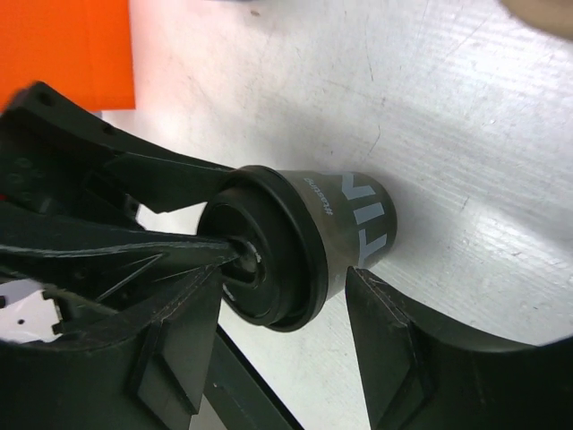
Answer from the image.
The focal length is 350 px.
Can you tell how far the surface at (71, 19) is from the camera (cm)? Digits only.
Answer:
41.9
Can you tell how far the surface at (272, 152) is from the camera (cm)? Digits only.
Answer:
30.7
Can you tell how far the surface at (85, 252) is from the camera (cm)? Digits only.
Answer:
15.6
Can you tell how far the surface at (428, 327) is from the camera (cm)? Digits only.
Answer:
8.0
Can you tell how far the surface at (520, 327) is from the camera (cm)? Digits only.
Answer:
18.7
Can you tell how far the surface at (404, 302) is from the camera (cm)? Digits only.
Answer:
9.8
